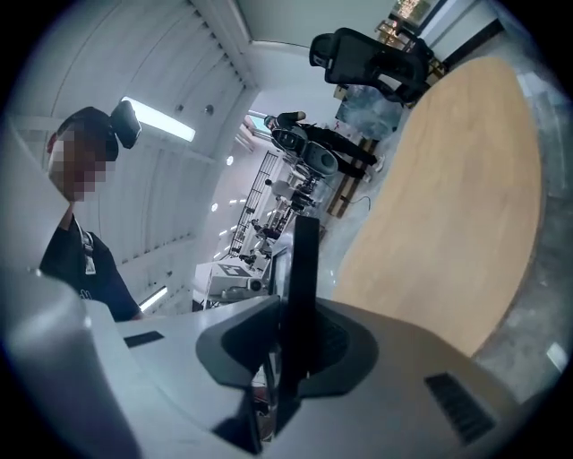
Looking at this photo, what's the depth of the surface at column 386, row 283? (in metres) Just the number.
0.27
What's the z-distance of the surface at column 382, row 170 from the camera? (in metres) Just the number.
1.25
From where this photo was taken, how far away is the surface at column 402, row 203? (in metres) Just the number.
0.31
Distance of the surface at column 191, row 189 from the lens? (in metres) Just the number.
2.13
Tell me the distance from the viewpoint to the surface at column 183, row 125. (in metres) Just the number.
1.15
